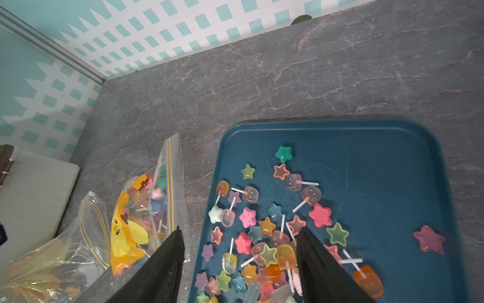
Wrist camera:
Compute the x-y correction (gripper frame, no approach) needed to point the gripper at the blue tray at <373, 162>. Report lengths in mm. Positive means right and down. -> [+164, +20]
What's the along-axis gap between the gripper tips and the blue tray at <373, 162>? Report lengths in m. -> 0.115
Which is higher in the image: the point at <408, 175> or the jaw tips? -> the point at <408, 175>
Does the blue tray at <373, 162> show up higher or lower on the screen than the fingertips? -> higher
